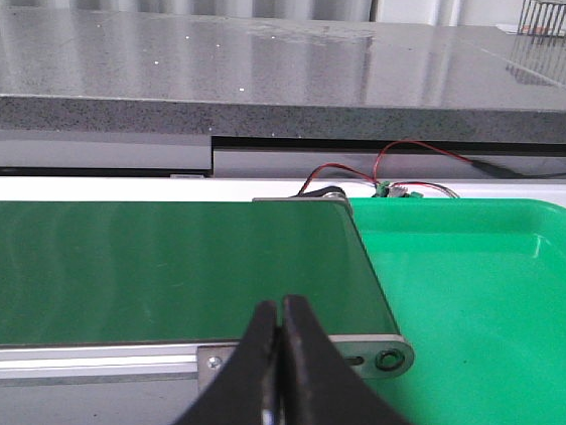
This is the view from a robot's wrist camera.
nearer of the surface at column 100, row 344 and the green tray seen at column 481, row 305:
surface at column 100, row 344
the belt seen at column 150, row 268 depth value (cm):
31.0
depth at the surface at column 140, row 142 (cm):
54.7
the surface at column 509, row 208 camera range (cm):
48.3
